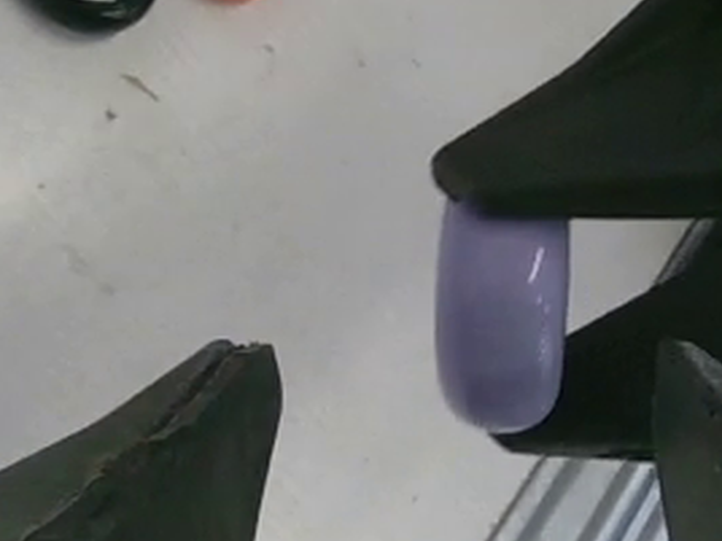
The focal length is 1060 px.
Prompt: Need depth of the surface at [52, 251] from the camera. (in centimetres) No need to be exact.
Response: 36 centimeters.

Prompt: From where this photo was taken, how far away is the surface at [327, 143]? (in centimetres) No need to be exact.
Response: 42 centimeters.

Prompt: In this picture, how far from the camera is the surface at [488, 386]? (in centimetres) No need to be exact.
Response: 16 centimeters.

Prompt: Where along the depth axis is the surface at [421, 4], counting from the camera? (in centimetres) No need to be exact.
Response: 46 centimeters.

Prompt: distance from the surface at [189, 227] to the surface at [273, 213]? (in centimetres) No need to be exact.
Response: 4 centimeters.

Prompt: What's farther from the viewpoint: the surface at [273, 213] or the surface at [497, 211]?
Response: The surface at [273, 213].

Prompt: Along the viewing direction, how far away is the surface at [189, 227]? (in centimetres) No need to be exact.
Response: 39 centimeters.

